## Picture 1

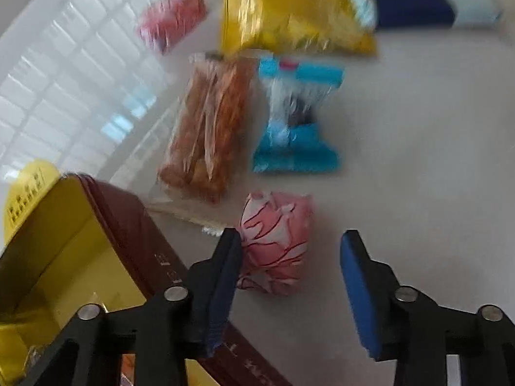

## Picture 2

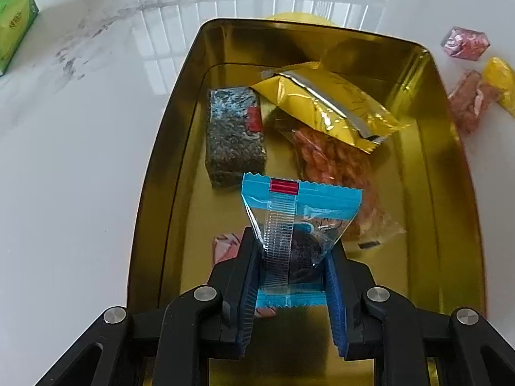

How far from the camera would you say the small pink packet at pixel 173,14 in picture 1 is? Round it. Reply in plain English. 17 cm or so.
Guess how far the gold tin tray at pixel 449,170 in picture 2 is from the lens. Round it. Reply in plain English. I'd estimate 18 cm.
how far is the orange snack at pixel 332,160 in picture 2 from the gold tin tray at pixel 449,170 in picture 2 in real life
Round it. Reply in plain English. I'd say 8 cm.
